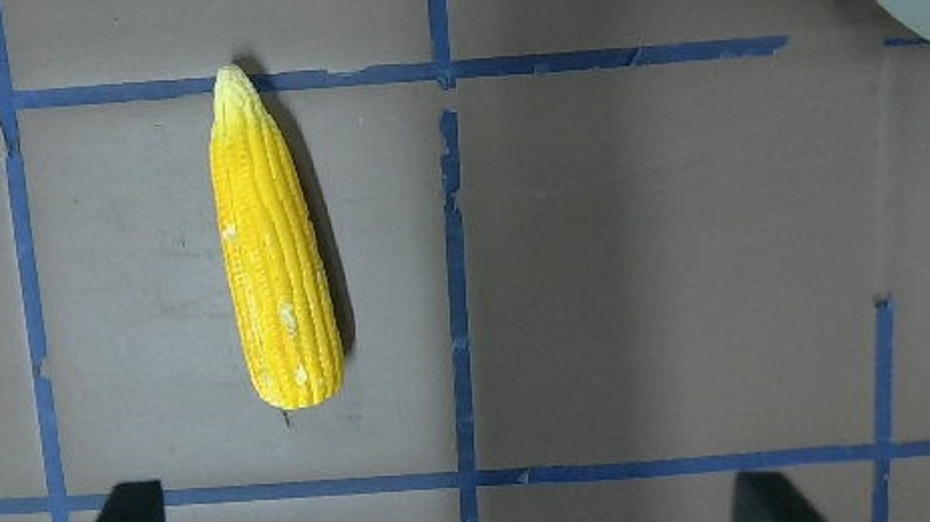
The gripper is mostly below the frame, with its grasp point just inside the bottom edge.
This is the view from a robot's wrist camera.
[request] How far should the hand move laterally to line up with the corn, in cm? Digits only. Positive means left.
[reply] 6.2
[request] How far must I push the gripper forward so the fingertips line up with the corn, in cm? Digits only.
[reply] 33.3
